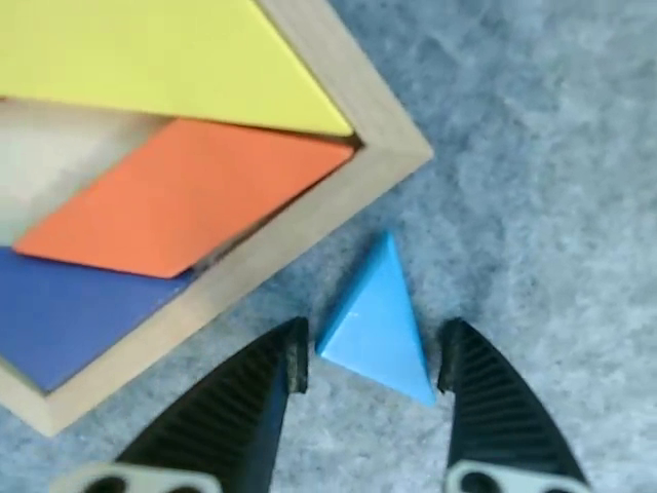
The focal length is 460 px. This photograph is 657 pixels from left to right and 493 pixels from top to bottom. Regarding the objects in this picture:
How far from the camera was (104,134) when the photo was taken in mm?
96

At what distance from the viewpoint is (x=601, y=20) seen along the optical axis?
0.091 metres

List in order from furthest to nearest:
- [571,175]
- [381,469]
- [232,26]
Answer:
[381,469], [571,175], [232,26]

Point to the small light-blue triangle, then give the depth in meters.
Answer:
(379, 324), 0.109 meters

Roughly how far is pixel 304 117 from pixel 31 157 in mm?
60

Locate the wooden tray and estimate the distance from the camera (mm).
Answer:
[385,154], 93 mm

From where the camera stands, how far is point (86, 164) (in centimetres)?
9.9

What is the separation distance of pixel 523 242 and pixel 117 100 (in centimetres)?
9.0

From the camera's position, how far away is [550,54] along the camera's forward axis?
0.093 m

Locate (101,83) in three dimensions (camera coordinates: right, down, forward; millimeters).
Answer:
(-44, -30, 85)

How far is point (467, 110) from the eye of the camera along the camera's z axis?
3.80 inches

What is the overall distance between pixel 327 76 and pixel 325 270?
0.044 metres

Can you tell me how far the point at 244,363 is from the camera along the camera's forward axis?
10.1cm

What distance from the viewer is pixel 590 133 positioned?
0.099 m

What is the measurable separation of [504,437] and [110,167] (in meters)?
0.095

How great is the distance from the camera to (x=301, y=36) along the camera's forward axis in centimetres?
8.4

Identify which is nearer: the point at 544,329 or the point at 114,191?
the point at 114,191

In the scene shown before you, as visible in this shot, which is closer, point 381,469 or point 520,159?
point 520,159

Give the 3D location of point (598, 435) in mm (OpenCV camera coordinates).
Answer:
(73, 53, 131)

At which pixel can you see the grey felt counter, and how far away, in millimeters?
(544, 144), 100 millimeters
